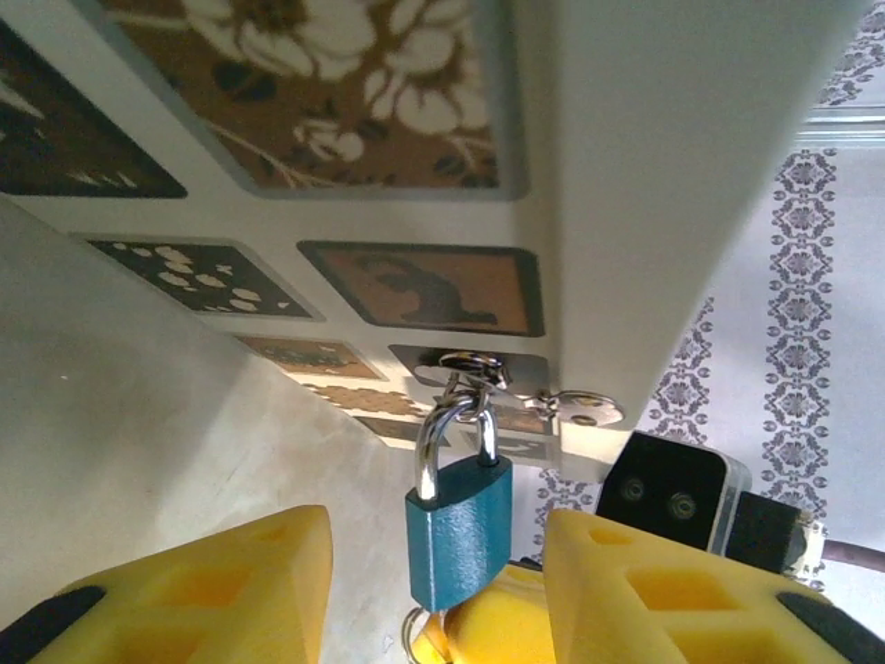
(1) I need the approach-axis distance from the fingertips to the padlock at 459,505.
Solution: 8 mm
